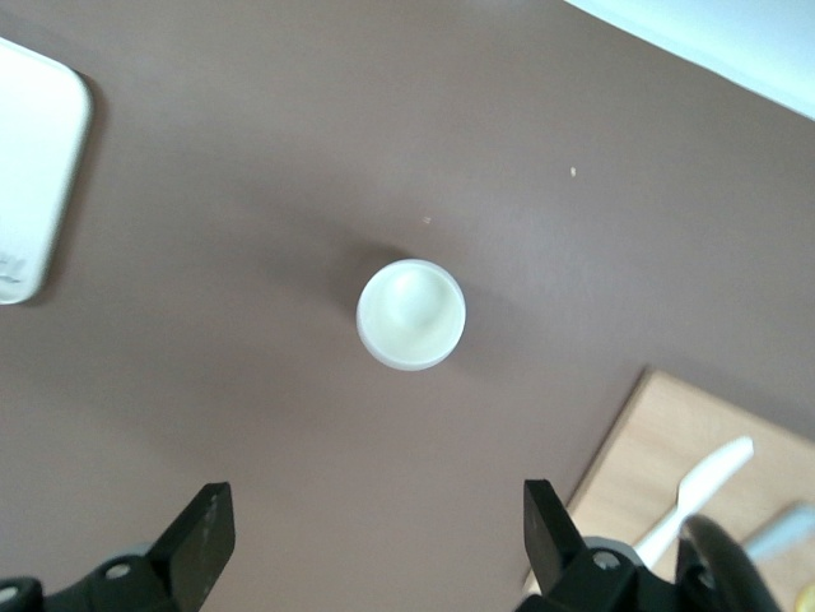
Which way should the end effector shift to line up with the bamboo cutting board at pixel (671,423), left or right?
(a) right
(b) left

(a) right

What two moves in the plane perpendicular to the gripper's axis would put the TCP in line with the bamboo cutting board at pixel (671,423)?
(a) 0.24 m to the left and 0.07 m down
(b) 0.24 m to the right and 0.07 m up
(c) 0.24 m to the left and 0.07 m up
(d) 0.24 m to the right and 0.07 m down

(d) 0.24 m to the right and 0.07 m down

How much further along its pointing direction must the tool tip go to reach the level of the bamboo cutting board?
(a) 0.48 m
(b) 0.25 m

(b) 0.25 m

